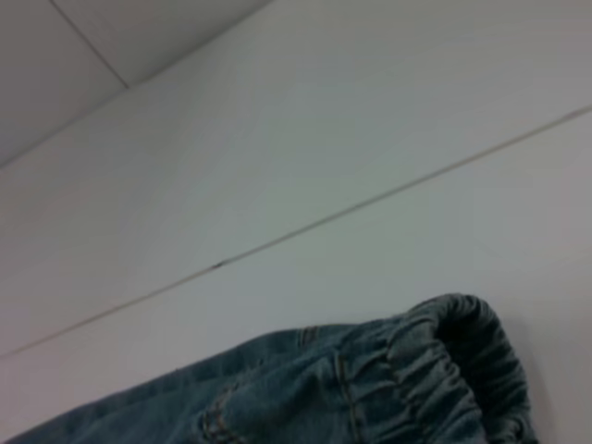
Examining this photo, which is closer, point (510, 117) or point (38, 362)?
point (510, 117)

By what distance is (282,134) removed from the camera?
510mm

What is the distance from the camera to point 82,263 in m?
0.568

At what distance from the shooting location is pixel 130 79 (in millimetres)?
857

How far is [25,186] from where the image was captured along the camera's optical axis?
0.899 m

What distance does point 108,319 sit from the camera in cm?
46.3

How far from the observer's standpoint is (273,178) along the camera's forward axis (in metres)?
0.467

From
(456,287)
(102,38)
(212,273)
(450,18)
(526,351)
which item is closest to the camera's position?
(526,351)

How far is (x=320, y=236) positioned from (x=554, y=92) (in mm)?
172

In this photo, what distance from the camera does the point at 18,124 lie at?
3.058ft

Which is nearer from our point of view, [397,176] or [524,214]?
[524,214]

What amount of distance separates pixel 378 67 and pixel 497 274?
0.896ft

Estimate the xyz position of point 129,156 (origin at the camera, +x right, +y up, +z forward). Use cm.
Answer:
(-21.6, 8.4, 70.6)

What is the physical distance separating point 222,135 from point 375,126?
0.203 m

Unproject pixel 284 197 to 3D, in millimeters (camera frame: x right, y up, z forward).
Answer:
(-14, 20, 438)

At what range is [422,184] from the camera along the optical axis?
0.360 meters

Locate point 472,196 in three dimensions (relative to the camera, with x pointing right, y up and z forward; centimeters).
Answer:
(9.9, 1.6, 32.7)

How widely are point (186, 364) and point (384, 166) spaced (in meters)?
0.188

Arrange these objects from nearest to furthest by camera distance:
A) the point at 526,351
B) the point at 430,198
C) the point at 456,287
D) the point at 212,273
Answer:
the point at 526,351 < the point at 456,287 < the point at 430,198 < the point at 212,273

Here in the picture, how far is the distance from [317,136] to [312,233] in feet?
0.387

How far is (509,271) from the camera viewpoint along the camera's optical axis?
277 millimetres

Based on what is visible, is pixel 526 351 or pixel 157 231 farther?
pixel 157 231

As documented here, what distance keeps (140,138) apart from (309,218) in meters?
0.407
